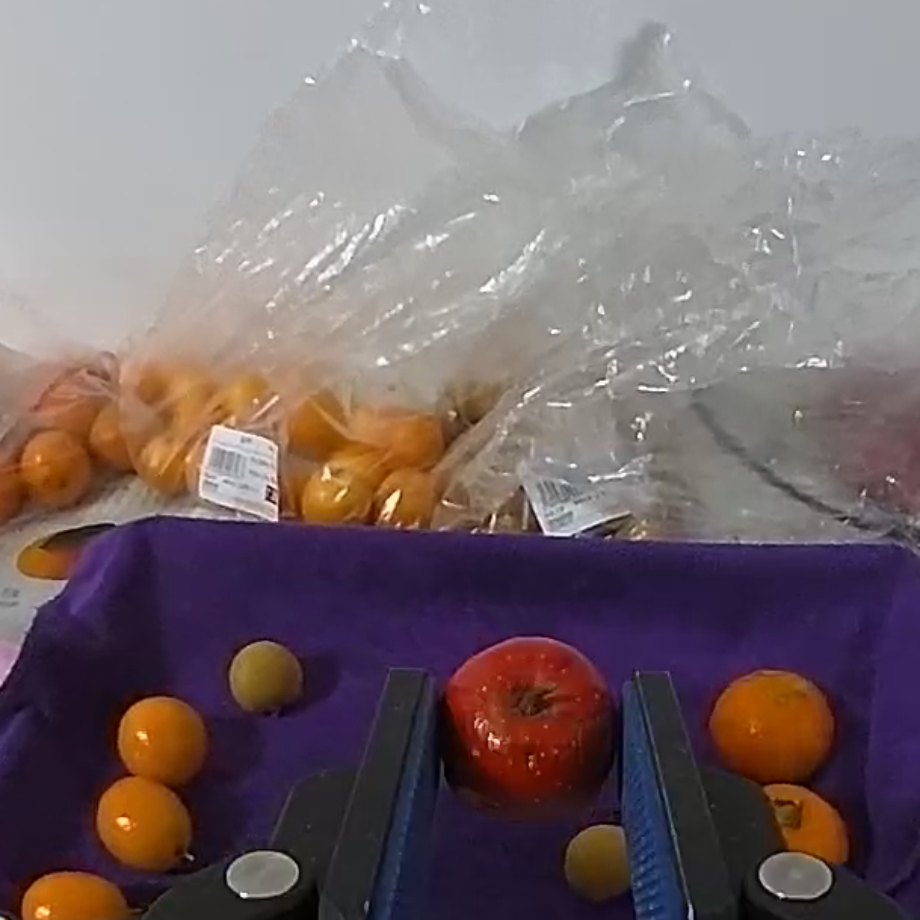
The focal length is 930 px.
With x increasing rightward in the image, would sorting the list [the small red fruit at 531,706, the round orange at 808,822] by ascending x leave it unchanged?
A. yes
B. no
A.
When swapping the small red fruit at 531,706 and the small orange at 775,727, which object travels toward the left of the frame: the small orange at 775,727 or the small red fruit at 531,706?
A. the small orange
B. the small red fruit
A.
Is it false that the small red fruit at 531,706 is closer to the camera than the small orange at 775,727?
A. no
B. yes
A.
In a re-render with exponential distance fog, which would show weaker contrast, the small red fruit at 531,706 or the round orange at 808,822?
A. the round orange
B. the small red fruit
A.
